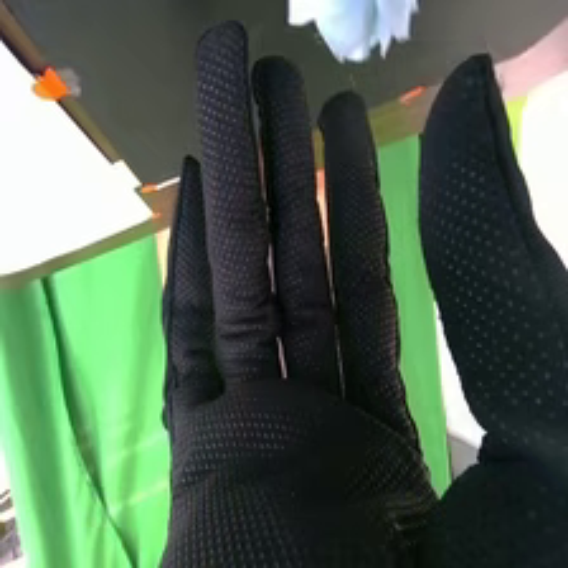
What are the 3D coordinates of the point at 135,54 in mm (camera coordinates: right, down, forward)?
(-64, -54, 121)

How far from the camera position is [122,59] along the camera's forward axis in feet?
0.396

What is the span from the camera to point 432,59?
20.3 cm

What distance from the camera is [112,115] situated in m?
0.147

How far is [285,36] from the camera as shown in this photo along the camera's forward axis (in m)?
0.142

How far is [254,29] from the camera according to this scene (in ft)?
0.432

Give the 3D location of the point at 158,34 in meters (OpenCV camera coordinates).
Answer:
(-0.053, -0.057, 0.117)

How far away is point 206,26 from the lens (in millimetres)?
121

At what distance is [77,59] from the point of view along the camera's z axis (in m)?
0.114

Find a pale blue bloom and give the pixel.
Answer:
(353, 19)

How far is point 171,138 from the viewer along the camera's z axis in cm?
18.1
